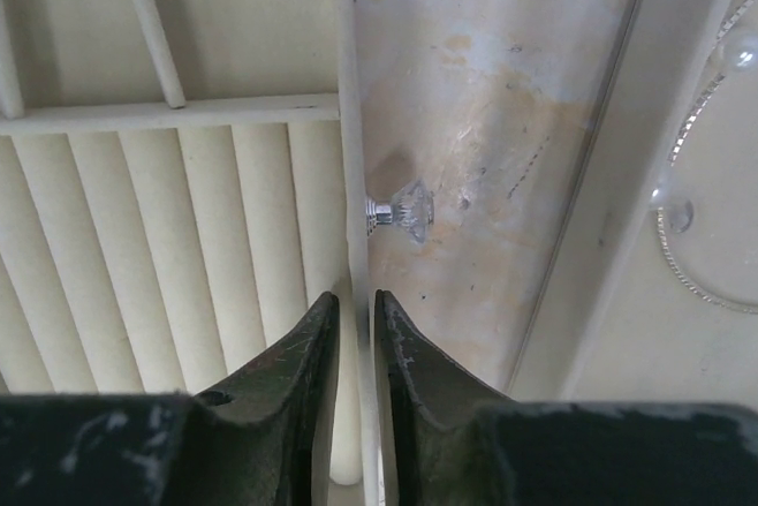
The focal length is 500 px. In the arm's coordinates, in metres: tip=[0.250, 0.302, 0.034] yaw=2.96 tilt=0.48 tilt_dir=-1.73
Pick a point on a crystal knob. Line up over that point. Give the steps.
Crystal knob: pixel (404, 212)
Where the gripper would land: (357, 297)
Gap right in the image ≈ 0.014 m
Gap up in the image ≈ 0.022 m
Image right, in the arm's axes = (cos(yaw), sin(yaw)) = (cos(2.96), sin(2.96)) = (-0.984, 0.181)
Image up, in the arm's axes = (-sin(yaw), cos(yaw)) = (-0.181, -0.984)
Move = gap right * image right + gap up * image up = 0.014 * (-0.984, 0.181) + 0.022 * (-0.181, -0.984) = (-0.018, -0.019) m
Goal = tip + move = (0.250, 0.302) + (-0.018, -0.019) = (0.232, 0.283) m
Distance to move = sqrt((-0.018)^2 + (-0.019)^2) = 0.026 m
Already lined up (within 0.02 m)? 0.026 >= 0.02, so no
